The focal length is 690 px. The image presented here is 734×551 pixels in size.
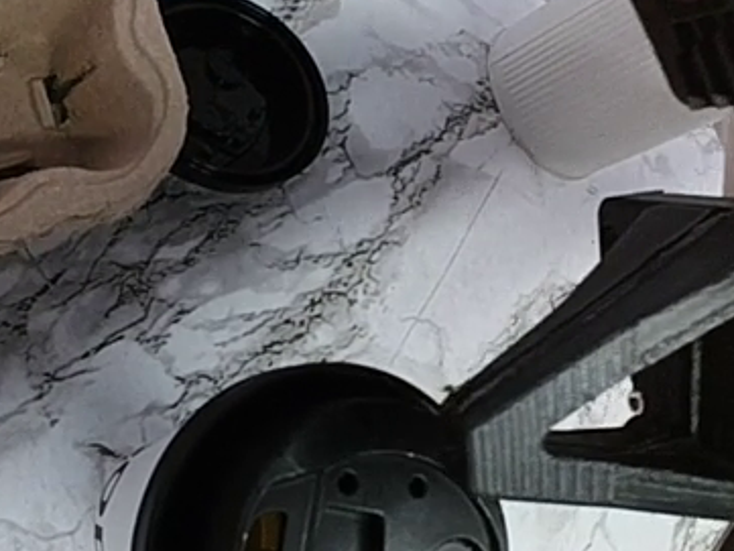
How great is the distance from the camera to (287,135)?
276 millimetres

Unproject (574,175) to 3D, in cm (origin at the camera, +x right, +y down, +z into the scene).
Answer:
(12.4, -6.0, 39.8)

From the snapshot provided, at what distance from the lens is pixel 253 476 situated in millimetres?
117

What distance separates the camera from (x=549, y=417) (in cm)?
11.2

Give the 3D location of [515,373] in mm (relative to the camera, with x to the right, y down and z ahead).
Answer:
(26, 17, 117)

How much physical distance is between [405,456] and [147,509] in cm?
5.2

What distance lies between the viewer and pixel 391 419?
5.36 inches

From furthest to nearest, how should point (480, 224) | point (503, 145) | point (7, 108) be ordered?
point (503, 145) > point (480, 224) > point (7, 108)

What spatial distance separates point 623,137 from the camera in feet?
1.161

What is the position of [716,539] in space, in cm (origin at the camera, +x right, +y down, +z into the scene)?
(24.7, 18.6, 41.8)

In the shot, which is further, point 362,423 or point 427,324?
point 427,324

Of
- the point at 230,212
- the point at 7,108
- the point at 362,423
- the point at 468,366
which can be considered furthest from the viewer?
the point at 468,366

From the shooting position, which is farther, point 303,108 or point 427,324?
point 427,324

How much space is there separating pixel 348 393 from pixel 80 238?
140mm

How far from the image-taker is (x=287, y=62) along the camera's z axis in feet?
0.918

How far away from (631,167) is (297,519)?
1.337ft

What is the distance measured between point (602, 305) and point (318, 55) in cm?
23.0

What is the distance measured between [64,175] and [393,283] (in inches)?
6.43

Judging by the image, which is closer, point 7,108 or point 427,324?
point 7,108

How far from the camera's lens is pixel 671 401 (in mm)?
138

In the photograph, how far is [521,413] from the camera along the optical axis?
4.37 inches

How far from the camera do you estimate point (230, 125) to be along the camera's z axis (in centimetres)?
26.8
